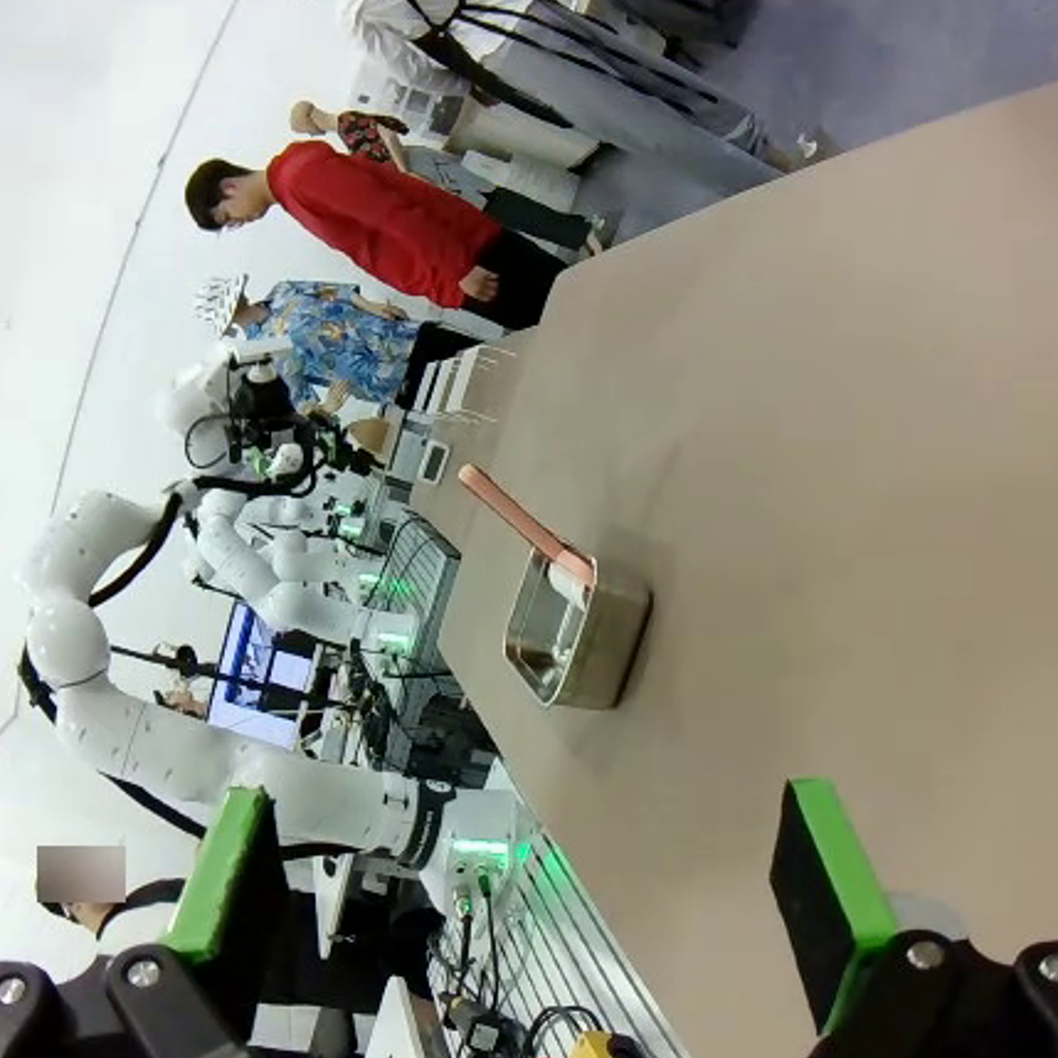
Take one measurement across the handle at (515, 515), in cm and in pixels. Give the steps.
Actual size ≈ 14.6 cm
Endpoints: (461, 468), (593, 583)
Size in pixels = √((593 − 461)² + (583 − 468)²) = 175 px
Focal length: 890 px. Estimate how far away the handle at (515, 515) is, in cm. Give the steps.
Distance = focal length × actual size / size in pixels = 890 × 14.6 / 175 = 74.3 cm
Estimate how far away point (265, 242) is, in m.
4.392
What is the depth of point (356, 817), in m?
1.122
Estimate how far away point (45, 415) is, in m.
4.136
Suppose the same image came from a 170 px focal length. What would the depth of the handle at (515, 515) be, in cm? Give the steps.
Distance = focal length × actual size / size in pixels = 170 × 14.6 / 175 = 14.2 cm
